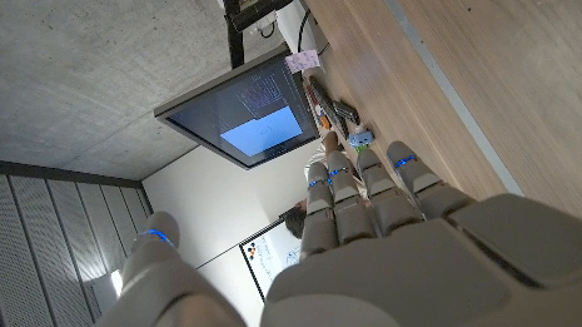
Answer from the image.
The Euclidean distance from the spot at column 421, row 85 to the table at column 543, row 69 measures 155 mm.
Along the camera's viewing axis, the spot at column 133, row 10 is 1151 mm out.
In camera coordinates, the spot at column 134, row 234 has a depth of 2135 mm.
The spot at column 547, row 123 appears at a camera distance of 196 mm.
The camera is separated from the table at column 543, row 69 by 181 mm.
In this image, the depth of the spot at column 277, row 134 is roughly 1047 mm.
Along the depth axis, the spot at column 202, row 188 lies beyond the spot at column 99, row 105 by 982 mm.
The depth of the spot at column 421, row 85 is 333 mm.
